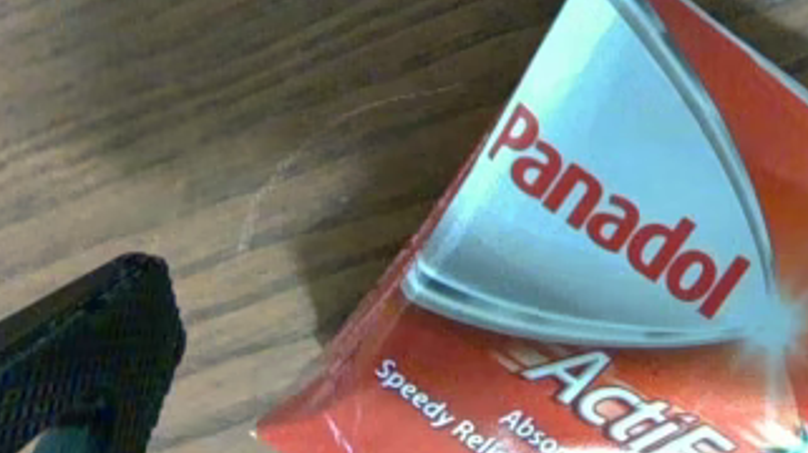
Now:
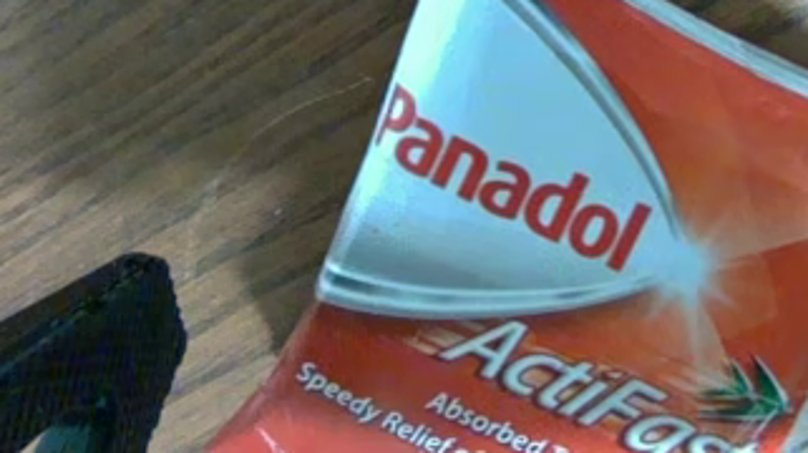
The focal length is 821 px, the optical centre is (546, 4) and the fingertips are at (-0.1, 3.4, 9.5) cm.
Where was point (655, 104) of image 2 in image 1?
[770, 164]
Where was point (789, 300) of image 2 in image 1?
out of view
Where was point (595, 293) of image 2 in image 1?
[682, 336]
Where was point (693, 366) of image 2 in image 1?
[764, 422]
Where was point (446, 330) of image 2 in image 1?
[531, 350]
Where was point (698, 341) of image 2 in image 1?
[773, 398]
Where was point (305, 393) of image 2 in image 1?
[381, 390]
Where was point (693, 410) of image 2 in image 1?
out of view
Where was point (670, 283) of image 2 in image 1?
[757, 338]
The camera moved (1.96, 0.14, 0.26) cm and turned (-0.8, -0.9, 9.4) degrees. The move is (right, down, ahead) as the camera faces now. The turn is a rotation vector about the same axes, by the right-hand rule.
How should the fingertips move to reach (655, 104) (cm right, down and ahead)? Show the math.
In image 1: (770, 164)
Lens distortion: small
With the camera's turn undone = (770, 164) rotated by (0.8, 0.9, -9.4) degrees = (806, 113)
Parallax in x = 806 − 655 = 151 px
Pixels from centre = 806 − 546 = 260 px
Depth = (focal length × move right − pixels from centre × move ahead) ÷ parallax = (821 × 1.96 − 260 × 0.26) ÷ 151 = (1609.16 − 67.6) ÷ 151 = 1541.56 ÷ 151 = 10.2 cm
Right of the camera = (x − centre x) × depth ÷ focal length = (655 − 546) × 10.2 ÷ 821 = 1.4 cm
Down from the camera = (y − centre y) × depth ÷ focal length = (104 − 4) × 10.2 ÷ 821 = 1.2 cm
Offset = (right, down, depth) − fingertips = (1.4, 1.2, 10.2) − (-0.1, 3.4, 9.5) = (1.5, -2.2, 0.7) cm
If I closed now, would that point be between the fingertips? no
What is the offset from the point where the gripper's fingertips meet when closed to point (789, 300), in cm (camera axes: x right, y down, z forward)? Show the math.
In image 1: out of view, so can't triangulate
Depth by eye ≈ 10.3 cm
Right of the camera = (x − centre x) × depth ÷ focal length = (789 − 546) × 10.3 ÷ 821 = 3.0 cm
Down from the camera = (y − centre y) × depth ÷ focal length = (300 − 4) × 10.3 ÷ 821 = 3.7 cm
Offset = (right, down, depth) − fingertips = (3.0, 3.7, 10.3) − (-0.1, 3.4, 9.5) = (3.1, 0.3, 0.8) cm
If I closed now, would that point be between the fingertips? maybe
